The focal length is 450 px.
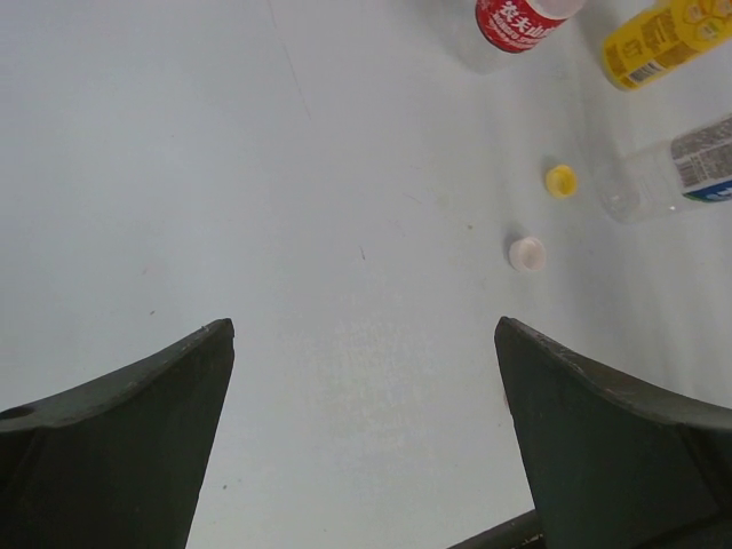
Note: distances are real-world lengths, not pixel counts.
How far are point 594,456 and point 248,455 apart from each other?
254 millimetres

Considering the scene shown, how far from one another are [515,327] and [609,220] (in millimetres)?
388

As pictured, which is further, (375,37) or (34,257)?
(375,37)

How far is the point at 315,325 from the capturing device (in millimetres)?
323

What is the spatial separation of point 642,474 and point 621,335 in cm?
42.6

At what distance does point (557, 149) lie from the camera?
0.442m

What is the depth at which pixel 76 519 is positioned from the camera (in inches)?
2.81

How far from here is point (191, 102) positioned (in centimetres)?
30.9

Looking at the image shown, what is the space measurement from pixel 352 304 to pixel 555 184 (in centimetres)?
23.6

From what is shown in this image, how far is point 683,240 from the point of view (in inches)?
19.77

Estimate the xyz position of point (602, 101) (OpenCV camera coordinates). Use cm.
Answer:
(25.0, -19.0, 47.7)

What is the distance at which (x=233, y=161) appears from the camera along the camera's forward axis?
0.315 meters

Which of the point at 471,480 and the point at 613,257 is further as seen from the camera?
the point at 613,257

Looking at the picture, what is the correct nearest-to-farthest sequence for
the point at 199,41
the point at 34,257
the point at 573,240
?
the point at 34,257, the point at 199,41, the point at 573,240

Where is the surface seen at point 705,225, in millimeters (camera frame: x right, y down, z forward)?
(395, -61, 522)

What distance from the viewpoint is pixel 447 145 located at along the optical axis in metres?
0.390

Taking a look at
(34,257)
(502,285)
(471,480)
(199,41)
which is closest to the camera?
(34,257)

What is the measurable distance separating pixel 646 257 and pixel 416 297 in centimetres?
28.5

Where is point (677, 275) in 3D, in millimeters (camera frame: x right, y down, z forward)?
(342, -3, 491)

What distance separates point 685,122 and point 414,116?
0.377 m

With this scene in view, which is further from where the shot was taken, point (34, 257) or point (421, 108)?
point (421, 108)

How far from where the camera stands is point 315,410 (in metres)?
0.316

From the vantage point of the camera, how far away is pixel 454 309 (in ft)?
1.220
